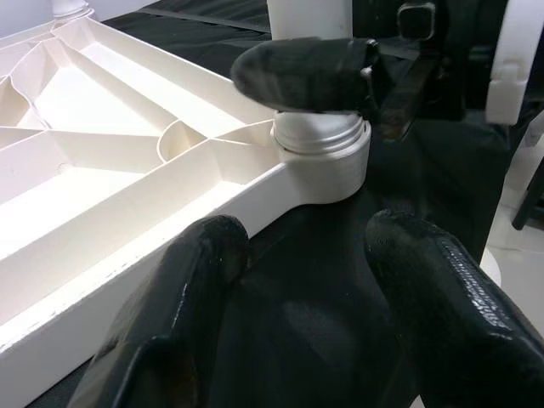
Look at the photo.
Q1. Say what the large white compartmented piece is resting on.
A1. It is resting on a black covering.

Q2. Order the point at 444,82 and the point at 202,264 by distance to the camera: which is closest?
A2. the point at 202,264

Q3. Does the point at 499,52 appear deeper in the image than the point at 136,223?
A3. no

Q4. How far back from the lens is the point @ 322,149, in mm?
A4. 172 mm

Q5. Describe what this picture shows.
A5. Black gripper fingers are near the rounded corner of a white ribbed panel, which has white cylindrical pieces at its corners and lies on a black surface.

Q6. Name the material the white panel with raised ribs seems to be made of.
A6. Molded plastic

